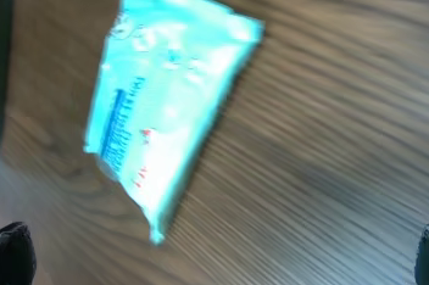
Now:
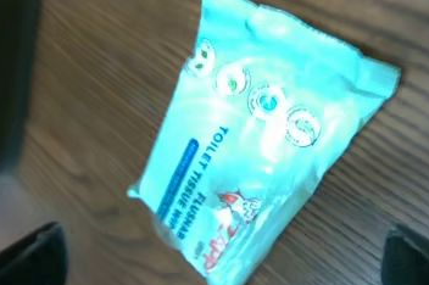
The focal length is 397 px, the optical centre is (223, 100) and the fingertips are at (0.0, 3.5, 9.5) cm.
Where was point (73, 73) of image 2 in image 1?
[42, 57]
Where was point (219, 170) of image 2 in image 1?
[140, 111]
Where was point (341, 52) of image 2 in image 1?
[219, 12]
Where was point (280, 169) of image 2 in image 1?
[184, 106]
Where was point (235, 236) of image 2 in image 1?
[156, 164]
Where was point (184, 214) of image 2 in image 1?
[118, 151]
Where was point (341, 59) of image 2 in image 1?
[220, 16]
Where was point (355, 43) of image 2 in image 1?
[231, 5]
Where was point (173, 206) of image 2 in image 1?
[110, 145]
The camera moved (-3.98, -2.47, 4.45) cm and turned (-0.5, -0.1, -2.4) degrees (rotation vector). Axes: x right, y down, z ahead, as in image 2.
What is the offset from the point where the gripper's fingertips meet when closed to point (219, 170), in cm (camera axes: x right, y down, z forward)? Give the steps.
In image 1: (140, 111)
Lens distortion: small
Corrected for the turn = (140, 111) rotated by (0.5, 0.1, 2.4) degrees = (140, 104)
Disparity in x = 140 − 219 = -79 px
Pixels from centre = 140 − 223 = -83 px
Depth = (focal length × move right − pixels from centre × move ahead) / disparity = (397 × (-3.98) − (-83) × 4.45) / (-79) = (-1580.06 − (-369.35)) / (-79) = -1210.71 / (-79) = 15.3 cm
Right of the camera = (x − centre x) × depth / focal length = (219 − 223) × 15.3 / 397 = -0.2 cm
Down from the camera = (y − centre y) × depth / focal length = (170 − 100) × 15.3 / 397 = 2.7 cm
Offset = (right, down, depth) − fingertips = (-0.2, 2.7, 15.3) − (0.0, 3.5, 9.5) = (-0.2, -0.8, 5.8) cm
Would closing now pinch that exact spot? no
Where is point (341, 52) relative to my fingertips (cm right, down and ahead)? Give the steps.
In image 1: (219, 12)
Lens distortion: small
Corrected for the turn = (219, 12) rotated by (0.5, 0.1, 2.4) degrees = (223, 8)
Disparity in x = 223 − 341 = -118 px
Pixels from centre = 223 − 223 = 0 px
Depth = (focal length × move right − pixels from centre × move ahead) / disparity = (397 × (-3.98) − 0 × 4.45) / (-118) = (-1580.06 − 0) / (-118) = -1580.06 / (-118) = 13.4 cm
Right of the camera = (x − centre x) × depth / focal length = (341 − 223) × 13.4 / 397 = 4.0 cm
Down from the camera = (y − centre y) × depth / focal length = (52 − 100) × 13.4 / 397 = -1.6 cm
Offset = (right, down, depth) − fingertips = (4.0, -1.6, 13.4) − (0.0, 3.5, 9.5) = (4.0, -5.1, 3.9) cm
Would closing now pinch that exact spot? no
